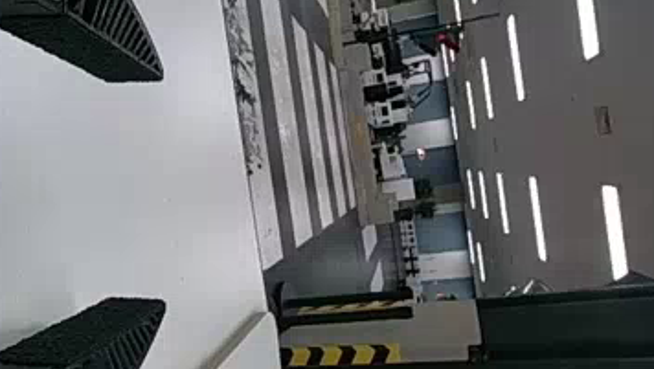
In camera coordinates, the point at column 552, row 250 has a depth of 5.57m.
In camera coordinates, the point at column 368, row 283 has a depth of 6.65m.
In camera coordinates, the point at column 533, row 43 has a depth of 5.22m.
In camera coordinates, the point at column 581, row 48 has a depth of 3.92m.
